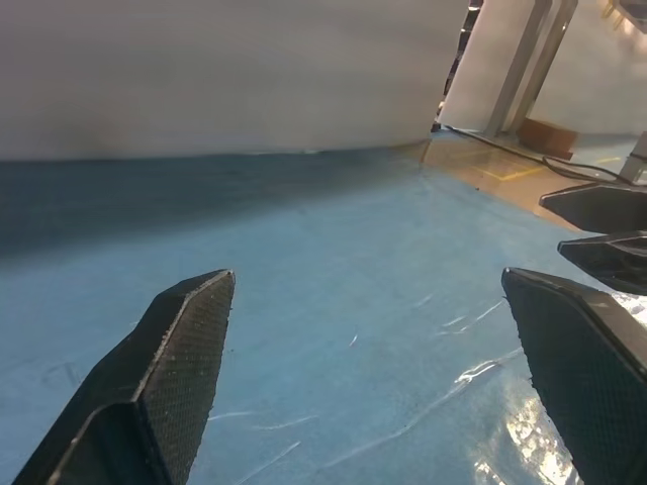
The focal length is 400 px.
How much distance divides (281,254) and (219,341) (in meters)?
0.270

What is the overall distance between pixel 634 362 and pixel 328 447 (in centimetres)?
17.1

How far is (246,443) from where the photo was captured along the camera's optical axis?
19.8 centimetres

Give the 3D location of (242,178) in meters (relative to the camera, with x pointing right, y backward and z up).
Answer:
(-0.105, -0.516, 0.088)

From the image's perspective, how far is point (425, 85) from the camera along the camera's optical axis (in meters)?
0.792

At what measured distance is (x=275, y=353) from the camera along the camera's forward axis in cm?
25.5

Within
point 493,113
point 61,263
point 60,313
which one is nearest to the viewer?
point 60,313

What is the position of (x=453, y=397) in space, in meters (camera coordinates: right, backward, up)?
(0.080, -0.244, -0.094)

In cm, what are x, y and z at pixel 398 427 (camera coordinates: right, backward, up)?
(4.2, -21.9, -10.1)

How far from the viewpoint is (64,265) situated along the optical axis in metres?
0.300

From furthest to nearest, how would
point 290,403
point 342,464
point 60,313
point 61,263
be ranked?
point 61,263, point 60,313, point 290,403, point 342,464

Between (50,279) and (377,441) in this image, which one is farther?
(50,279)

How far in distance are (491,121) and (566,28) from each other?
27.1cm

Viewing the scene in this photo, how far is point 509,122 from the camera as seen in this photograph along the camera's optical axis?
1.012 meters

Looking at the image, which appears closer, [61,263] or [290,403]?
[290,403]

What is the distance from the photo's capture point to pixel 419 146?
85.1 cm

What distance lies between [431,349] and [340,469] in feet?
0.381

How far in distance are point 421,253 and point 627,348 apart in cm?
35.0

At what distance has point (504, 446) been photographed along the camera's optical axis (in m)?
0.219

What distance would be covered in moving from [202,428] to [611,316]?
0.081m

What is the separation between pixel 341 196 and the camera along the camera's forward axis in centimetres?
51.2

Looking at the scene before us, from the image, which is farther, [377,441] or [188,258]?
[188,258]

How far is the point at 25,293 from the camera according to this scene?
0.877ft
